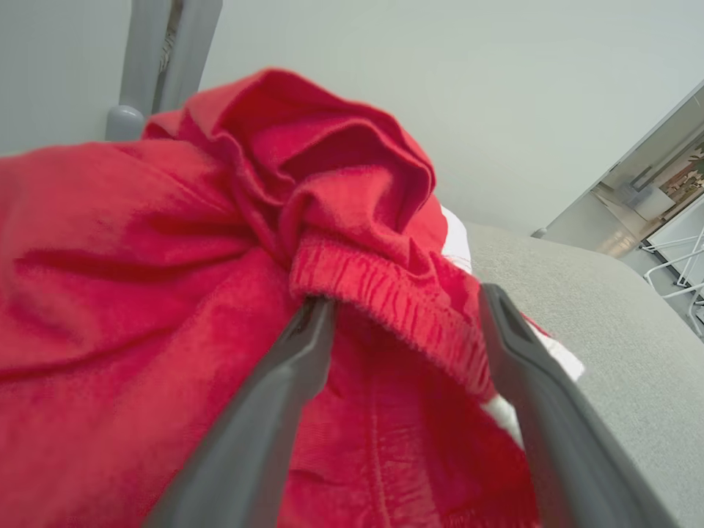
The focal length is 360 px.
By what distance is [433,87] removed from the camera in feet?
1.924

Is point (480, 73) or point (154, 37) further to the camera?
point (480, 73)

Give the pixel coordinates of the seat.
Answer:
[622, 352]

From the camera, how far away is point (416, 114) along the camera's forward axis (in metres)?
0.613

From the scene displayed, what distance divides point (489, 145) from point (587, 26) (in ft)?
0.770

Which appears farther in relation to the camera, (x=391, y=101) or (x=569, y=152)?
(x=569, y=152)

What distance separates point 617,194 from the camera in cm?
343.8

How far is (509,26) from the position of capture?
54.1 cm

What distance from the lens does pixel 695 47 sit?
2.082ft

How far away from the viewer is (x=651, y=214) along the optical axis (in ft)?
10.155

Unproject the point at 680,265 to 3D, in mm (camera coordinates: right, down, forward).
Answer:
(2361, -6, 2314)

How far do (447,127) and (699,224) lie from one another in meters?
2.874

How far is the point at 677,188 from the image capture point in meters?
3.003

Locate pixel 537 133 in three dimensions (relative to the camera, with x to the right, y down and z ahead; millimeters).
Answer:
(369, -263, 703)

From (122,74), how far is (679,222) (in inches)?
132.59

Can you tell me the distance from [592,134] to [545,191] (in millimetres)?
153

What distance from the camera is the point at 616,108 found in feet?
2.319

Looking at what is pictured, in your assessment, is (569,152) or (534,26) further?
(569,152)
